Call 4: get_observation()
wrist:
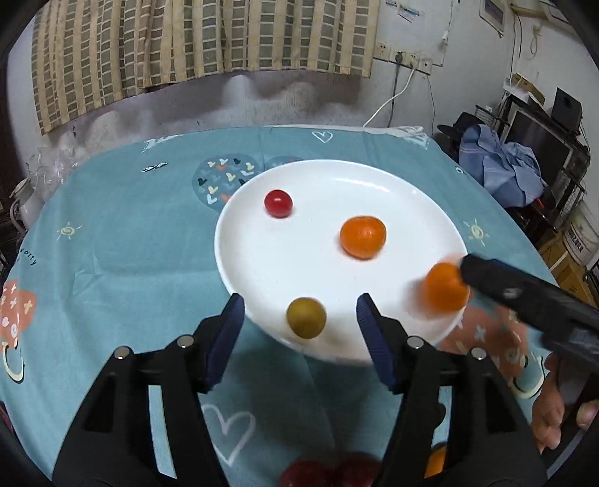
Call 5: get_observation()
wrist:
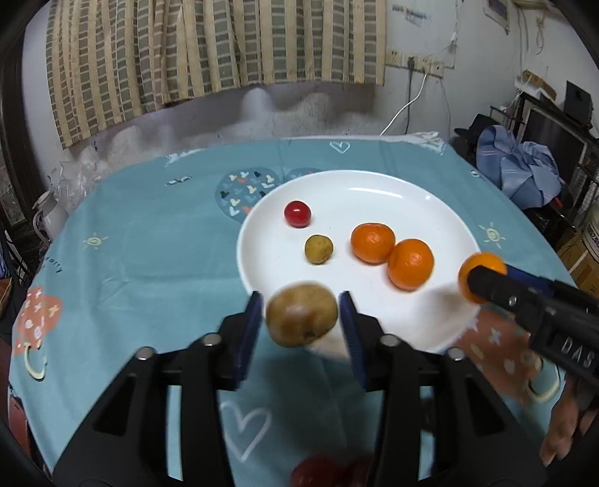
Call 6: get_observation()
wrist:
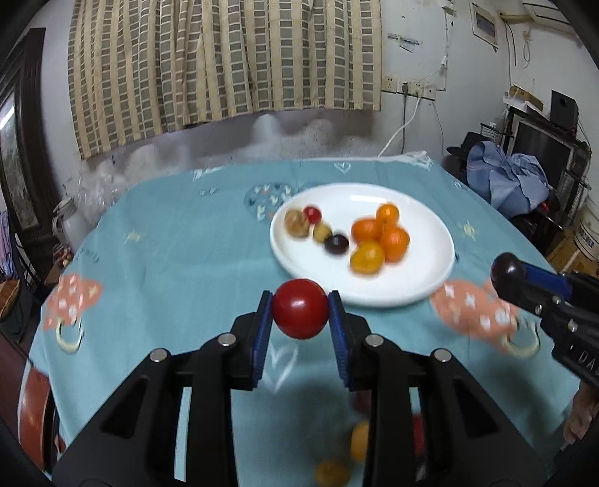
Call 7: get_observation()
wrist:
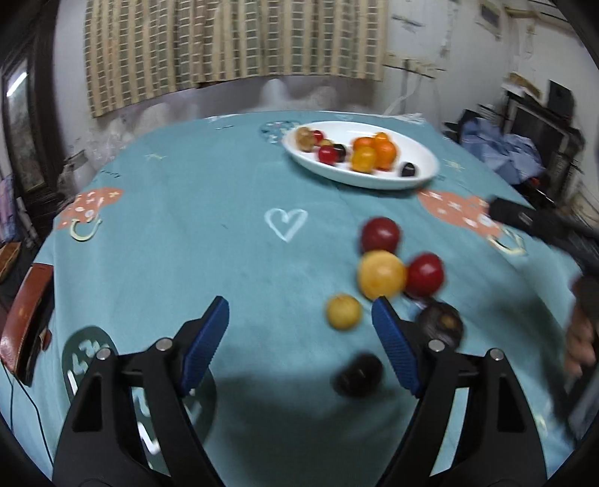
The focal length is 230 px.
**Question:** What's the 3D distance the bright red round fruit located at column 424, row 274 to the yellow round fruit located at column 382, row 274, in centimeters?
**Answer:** 3.6

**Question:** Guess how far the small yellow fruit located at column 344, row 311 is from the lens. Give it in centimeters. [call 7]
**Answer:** 14.9

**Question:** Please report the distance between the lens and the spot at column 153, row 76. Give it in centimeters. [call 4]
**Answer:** 49.0

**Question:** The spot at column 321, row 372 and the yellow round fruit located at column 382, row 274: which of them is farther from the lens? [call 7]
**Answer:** yellow round fruit located at column 382, row 274

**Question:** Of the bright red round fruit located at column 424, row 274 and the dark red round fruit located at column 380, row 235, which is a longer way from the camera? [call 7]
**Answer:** dark red round fruit

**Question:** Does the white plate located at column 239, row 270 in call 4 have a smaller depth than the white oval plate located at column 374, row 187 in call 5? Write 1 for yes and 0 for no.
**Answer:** 1

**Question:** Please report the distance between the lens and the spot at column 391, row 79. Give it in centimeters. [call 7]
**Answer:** 91.3

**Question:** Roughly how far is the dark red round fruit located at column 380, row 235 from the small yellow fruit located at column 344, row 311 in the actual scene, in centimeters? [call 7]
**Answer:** 7.5

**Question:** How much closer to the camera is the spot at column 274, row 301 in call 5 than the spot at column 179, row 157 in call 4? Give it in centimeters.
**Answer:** 23.1

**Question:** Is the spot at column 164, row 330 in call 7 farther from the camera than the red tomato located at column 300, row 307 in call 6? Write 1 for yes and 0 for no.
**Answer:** 1

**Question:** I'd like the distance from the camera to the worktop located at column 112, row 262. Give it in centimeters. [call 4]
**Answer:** 19.0

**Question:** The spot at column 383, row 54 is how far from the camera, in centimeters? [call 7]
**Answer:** 72.0

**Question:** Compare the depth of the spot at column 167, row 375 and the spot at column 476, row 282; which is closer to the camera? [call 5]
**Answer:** spot at column 167, row 375

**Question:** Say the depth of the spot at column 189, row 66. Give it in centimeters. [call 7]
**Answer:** 64.2

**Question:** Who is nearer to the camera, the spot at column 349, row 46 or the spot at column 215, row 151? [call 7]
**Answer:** spot at column 215, row 151

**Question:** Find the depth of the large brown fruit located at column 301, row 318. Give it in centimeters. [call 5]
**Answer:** 9.8

